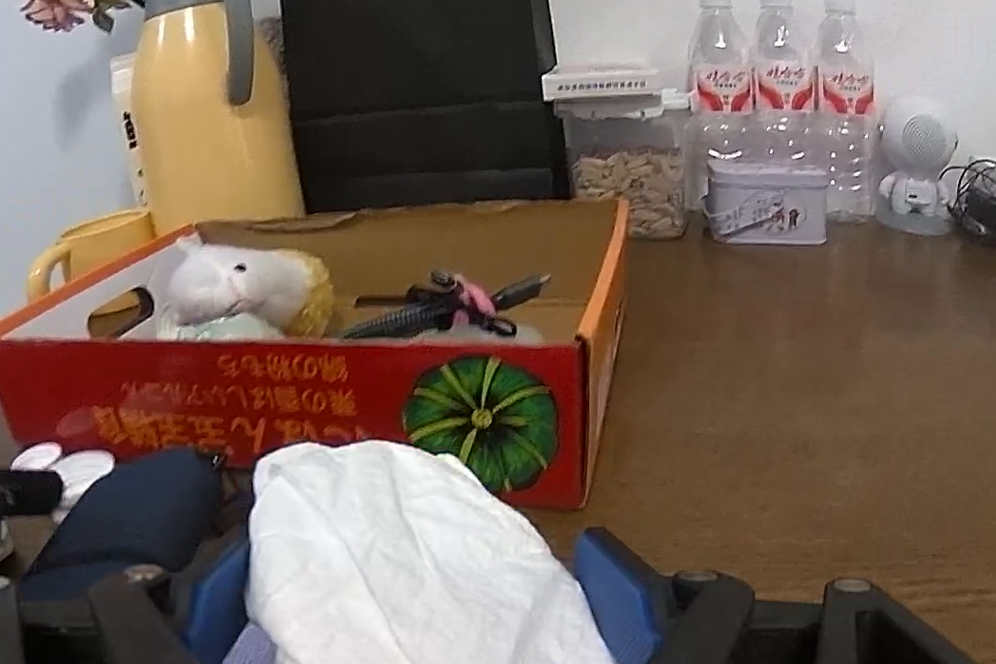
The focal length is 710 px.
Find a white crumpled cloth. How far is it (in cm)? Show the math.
Location: (422, 591)
Edge pixels: (249, 575), (589, 605)
Size in pixels = sqrt((589 - 249)^2 + (605 - 575)^2) = 341 px
Actual size: about 6.1 cm
Depth = focal length * actual size / size in pixels = 710 * 6.1 / 341 = 12.7 cm
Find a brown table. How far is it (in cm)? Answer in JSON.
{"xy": [850, 410], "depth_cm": 29.6}
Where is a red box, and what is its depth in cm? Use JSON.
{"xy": [270, 391], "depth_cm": 27.9}
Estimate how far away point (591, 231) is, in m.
0.432
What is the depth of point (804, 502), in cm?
24.4
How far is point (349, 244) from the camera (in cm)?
49.2
